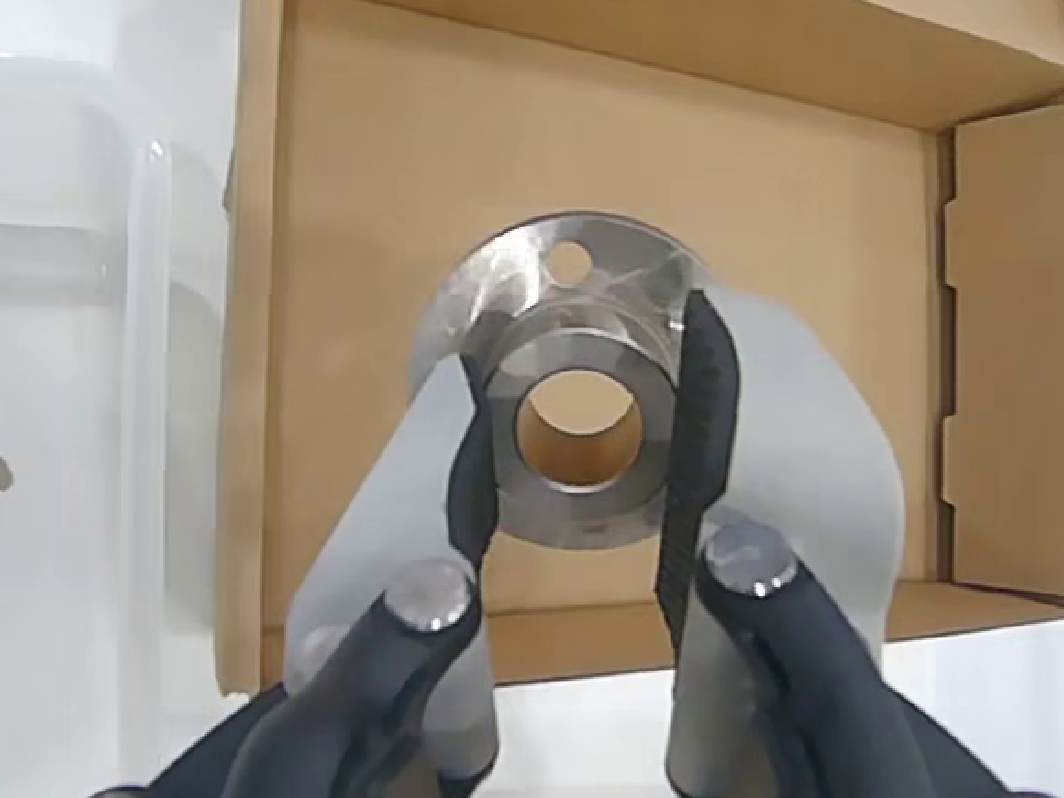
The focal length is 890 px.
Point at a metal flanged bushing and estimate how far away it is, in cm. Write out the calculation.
Pixel: (564, 294)
Edge pixels: (518, 537), (575, 213)
Size in the image = √((575 − 518)² + (537 − 213)²) = 329 px
Actual size ≈ 4.8 cm
Distance = focal length × actual size / size in the image = 890 × 4.8 / 329 = 13.0 cm
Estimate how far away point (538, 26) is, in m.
0.31
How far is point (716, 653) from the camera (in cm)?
8.3
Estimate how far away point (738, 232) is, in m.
0.35
